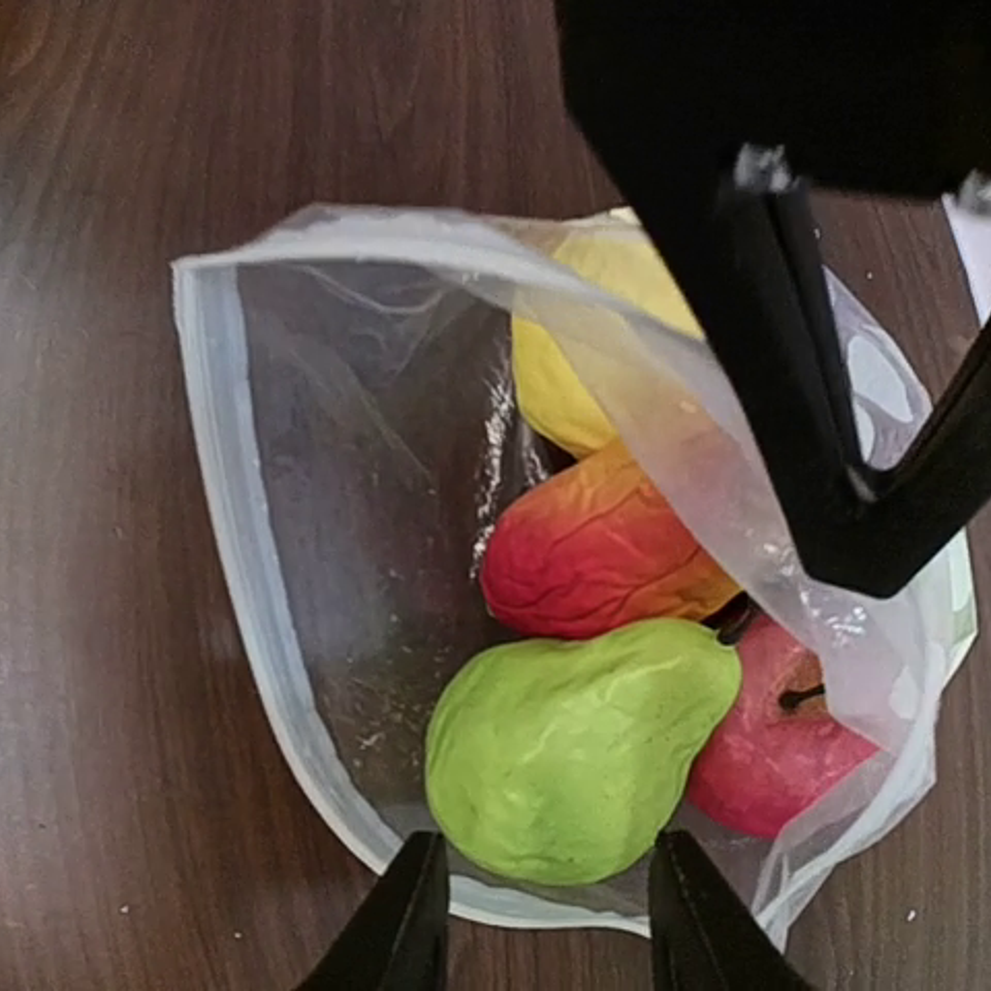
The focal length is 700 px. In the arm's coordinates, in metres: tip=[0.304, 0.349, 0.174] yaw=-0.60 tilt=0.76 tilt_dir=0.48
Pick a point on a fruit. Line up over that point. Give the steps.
Fruit: pixel (562, 744)
Spot straight below the gripper: (414, 778)
Gap right in the image ≈ 0.027 m
Gap up in the image ≈ 0.012 m
Image right, in the arm's axes = (cos(yaw), sin(yaw)) = (cos(-0.60), sin(-0.60)) = (0.825, -0.565)
Image up, in the arm's axes = (-sin(yaw), cos(yaw)) = (0.565, 0.825)
Move = gap right × image right + gap up × image up = 0.027 × (0.825, -0.565) + 0.012 × (0.565, 0.825) = (0.029, -0.005) m
Goal = tip + move = (0.304, 0.349) + (0.029, -0.005) = (0.333, 0.344) m
Distance to move = √(0.029² + (-0.005)²) = 0.029 m
Lined up to begin with (within 0.02 m)? 0.029 ≥ 0.02, so no
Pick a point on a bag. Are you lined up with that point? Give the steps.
Bag: pixel (366, 444)
Spot straight below the gripper: (414, 778)
Gap right in the image ≈ -0.004 m
Gap up in the image ≈ 0.109 m
Image right, in the arm's axes = (cos(yaw), sin(yaw)) = (cos(-0.60), sin(-0.60)) = (0.825, -0.565)
Image up, in the arm's axes = (-sin(yaw), cos(yaw)) = (0.565, 0.825)
Move = gap right × image right + gap up × image up = -0.004 × (0.825, -0.565) + 0.109 × (0.565, 0.825) = (0.058, 0.092) m
Goal = tip + move = (0.304, 0.349) + (0.058, 0.092) = (0.362, 0.441) m
Distance to move = √(0.058² + 0.092²) = 0.109 m
Lined up (within 0.02 m)? 0.109 ≥ 0.02, so no
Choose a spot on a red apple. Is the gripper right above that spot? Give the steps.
Red apple: pixel (779, 752)
Spot straight below the gripper: (414, 778)
Gap right in the image ≈ 0.095 m
Gap up in the image ≈ 0.002 m
Image right, in the arm's axes = (cos(yaw), sin(yaw)) = (cos(-0.60), sin(-0.60)) = (0.825, -0.565)
Image up, in the arm's axes = (-sin(yaw), cos(yaw)) = (0.565, 0.825)
Move = gap right × image right + gap up × image up = 0.095 × (0.825, -0.565) + 0.002 × (0.565, 0.825) = (0.080, -0.052) m
Goal = tip + move = (0.304, 0.349) + (0.080, -0.052) = (0.384, 0.297) m
Distance to move = √(0.080² + (-0.052)²) = 0.095 m
Lined up (within 0.02 m)? 0.095 ≥ 0.02, so no
